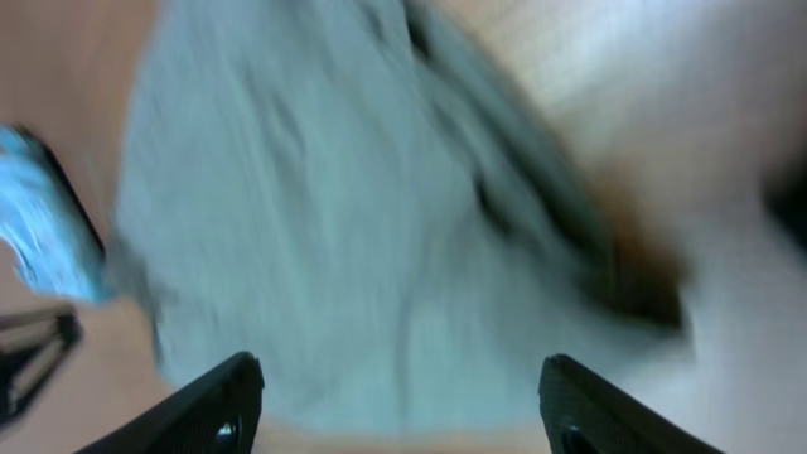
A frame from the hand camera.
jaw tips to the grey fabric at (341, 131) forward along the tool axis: 15.1 cm.
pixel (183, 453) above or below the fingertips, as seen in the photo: Below.
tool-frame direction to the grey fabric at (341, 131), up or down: Up.
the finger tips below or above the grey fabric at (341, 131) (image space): Below.
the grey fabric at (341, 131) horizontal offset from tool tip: 3.3 cm to the left.
